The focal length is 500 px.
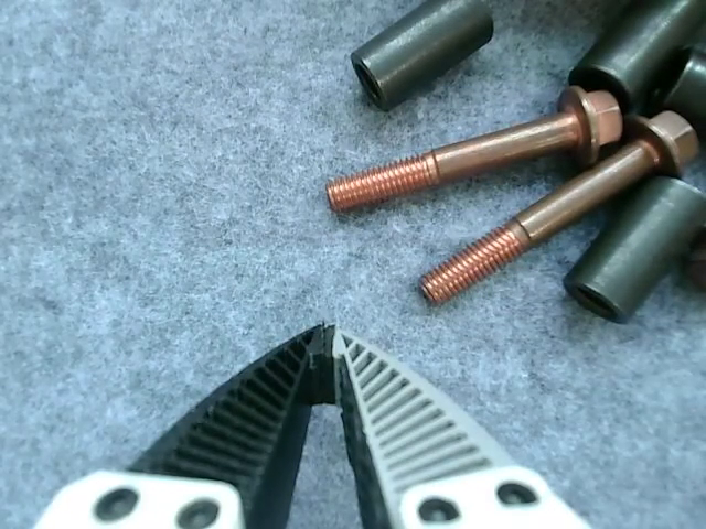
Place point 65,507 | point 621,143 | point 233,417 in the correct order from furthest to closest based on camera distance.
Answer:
point 621,143
point 233,417
point 65,507

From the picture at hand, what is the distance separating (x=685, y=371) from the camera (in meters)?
0.13

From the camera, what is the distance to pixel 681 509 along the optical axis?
0.12 meters

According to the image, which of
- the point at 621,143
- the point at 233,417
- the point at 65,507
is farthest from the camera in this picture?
the point at 621,143

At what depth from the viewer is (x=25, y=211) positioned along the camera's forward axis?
13.9cm

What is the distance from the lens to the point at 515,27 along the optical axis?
135 mm

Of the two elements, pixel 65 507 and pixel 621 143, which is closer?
pixel 65 507

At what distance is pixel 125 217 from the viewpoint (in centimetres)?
13.7

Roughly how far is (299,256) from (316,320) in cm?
1.8

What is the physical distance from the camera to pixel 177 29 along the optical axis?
0.14 meters

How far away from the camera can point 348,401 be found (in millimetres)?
103

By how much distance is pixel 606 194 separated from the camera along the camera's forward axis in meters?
0.12

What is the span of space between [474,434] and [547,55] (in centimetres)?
10.3

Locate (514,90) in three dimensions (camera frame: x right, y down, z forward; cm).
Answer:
(4.4, -4.7, 13.4)

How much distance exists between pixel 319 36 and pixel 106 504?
0.395 ft

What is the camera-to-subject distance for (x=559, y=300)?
13.0 cm

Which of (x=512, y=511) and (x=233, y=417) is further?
(x=233, y=417)

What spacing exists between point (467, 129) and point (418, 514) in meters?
0.10

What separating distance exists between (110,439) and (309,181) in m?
0.09

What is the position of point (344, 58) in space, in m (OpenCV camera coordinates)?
(-0.002, -0.056, 0.137)

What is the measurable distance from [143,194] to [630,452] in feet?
0.47

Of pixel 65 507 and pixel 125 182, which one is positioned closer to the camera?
pixel 65 507

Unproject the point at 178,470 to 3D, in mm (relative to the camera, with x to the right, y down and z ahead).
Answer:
(-28, 33, 79)
